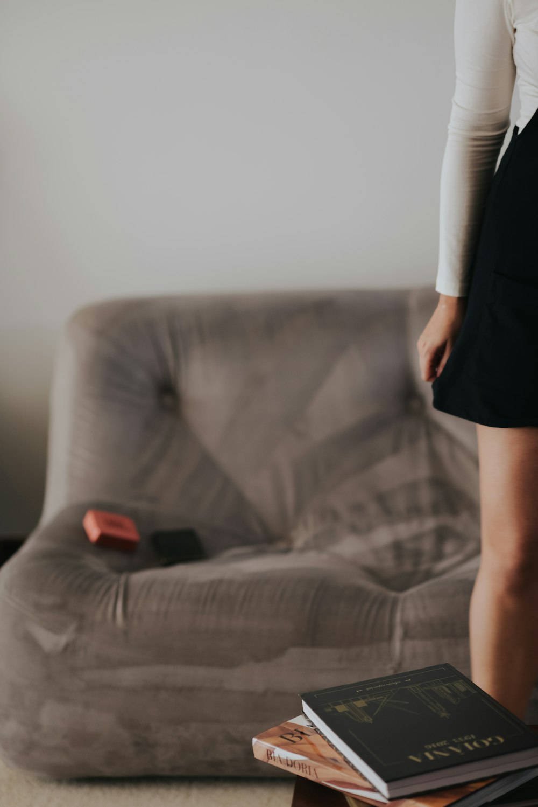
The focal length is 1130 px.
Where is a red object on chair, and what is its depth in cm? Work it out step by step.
Pixel: (111, 529)
Endpoints: (82, 519), (139, 541)
Apparent size = √((139 − 82)² + (541 − 519)²) = 61 px
True size ≈ 10.9 cm
Depth = focal length × true size ÷ apparent size = 1130 × 10.9 ÷ 61 = 201.9 cm
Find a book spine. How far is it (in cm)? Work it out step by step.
Pixel: (303, 768)
Endpoints: (253, 745), (383, 804)
Apparent size = √((383 − 253)² + (804 − 745)²) = 143 px
True size ≈ 14.7 cm
Depth = focal length × true size ÷ apparent size = 1130 × 14.7 ÷ 143 = 116.2 cm
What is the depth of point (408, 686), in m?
1.232
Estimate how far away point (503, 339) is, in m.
1.508
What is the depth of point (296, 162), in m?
2.600
